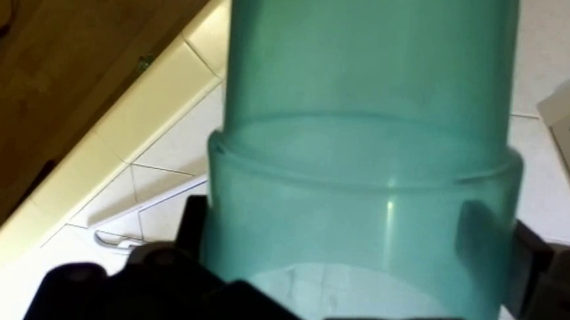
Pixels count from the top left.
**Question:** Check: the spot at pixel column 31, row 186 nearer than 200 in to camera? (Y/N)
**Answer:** Y.

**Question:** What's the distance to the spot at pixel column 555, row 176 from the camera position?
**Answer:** 15.6 in.

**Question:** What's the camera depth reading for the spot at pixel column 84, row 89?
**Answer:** 63.7 in.

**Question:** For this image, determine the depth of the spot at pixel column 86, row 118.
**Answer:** 66.2 in.

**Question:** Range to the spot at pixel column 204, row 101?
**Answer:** 17.2 in.

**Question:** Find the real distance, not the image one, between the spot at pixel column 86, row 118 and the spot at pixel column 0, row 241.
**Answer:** 44.7 in.

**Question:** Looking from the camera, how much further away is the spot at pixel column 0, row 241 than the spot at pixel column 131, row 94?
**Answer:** 6.8 in.

